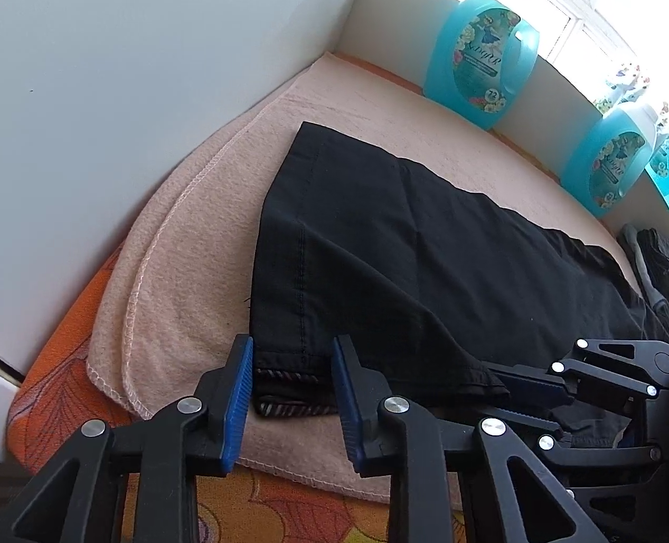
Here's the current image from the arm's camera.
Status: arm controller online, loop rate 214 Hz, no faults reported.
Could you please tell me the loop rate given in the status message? 214 Hz
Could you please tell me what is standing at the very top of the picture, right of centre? A blue plastic bottle
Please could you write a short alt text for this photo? Black robotic gripper reaching towards dark folded fabric on a pale pink cloth.
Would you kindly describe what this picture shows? A robot gripper with blue-lined fingers is at the edge of a folded black garment lying on a pinkish-beige cloth, with blue bottles near a window behind it.
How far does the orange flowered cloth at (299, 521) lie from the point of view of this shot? 8.9 centimetres
